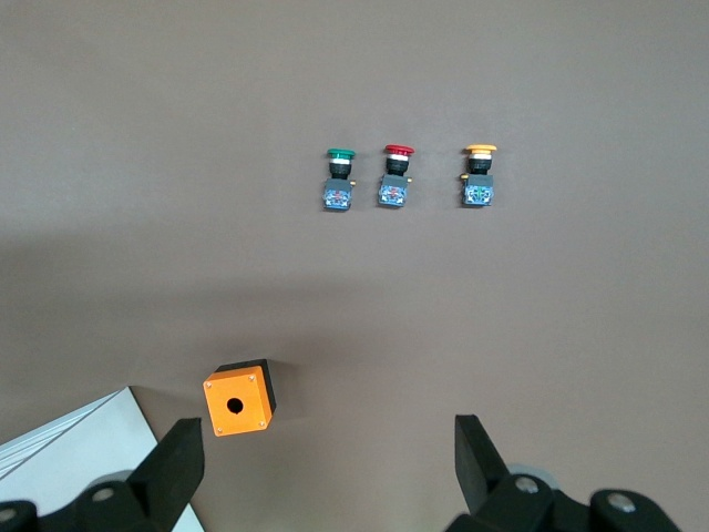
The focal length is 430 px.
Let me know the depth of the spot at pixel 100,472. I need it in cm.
51.4
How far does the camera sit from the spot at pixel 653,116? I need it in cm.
56.1
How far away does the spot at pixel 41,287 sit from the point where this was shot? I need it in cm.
61.5
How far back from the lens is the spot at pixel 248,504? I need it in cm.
65.3
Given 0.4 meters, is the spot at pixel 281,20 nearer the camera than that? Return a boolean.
false
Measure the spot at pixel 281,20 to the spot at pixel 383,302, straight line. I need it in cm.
40.0
